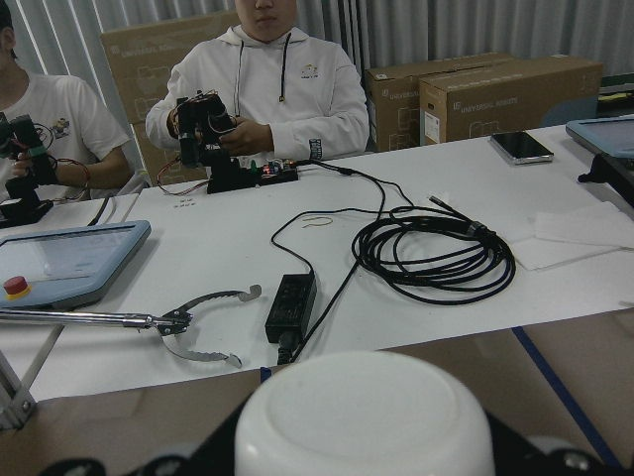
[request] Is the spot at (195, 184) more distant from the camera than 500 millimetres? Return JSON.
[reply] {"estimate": true}
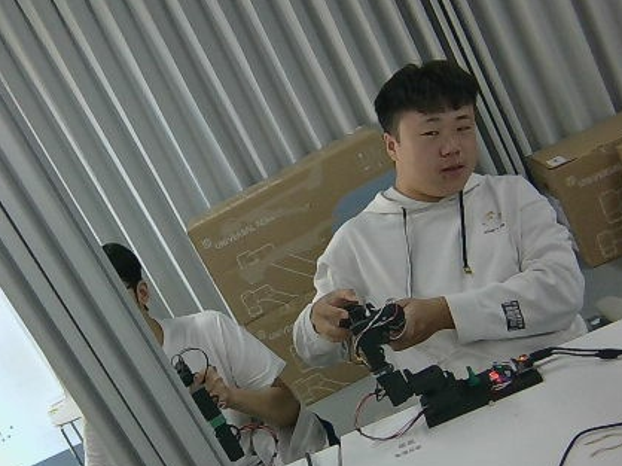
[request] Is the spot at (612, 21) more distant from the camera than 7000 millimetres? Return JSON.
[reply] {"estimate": false}
